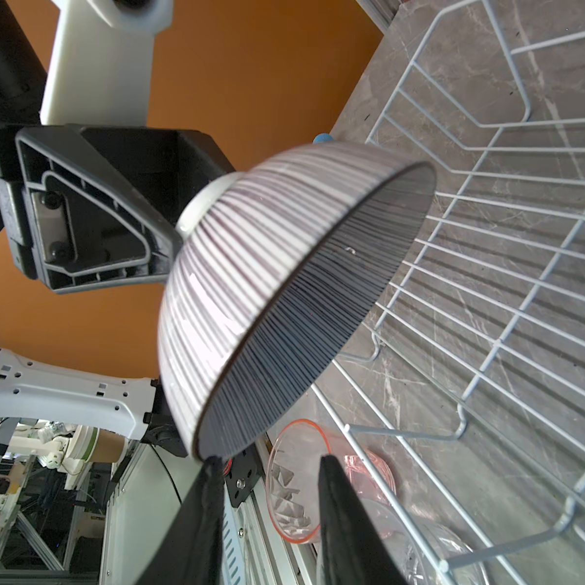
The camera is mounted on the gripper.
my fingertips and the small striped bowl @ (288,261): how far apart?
About 61 mm.
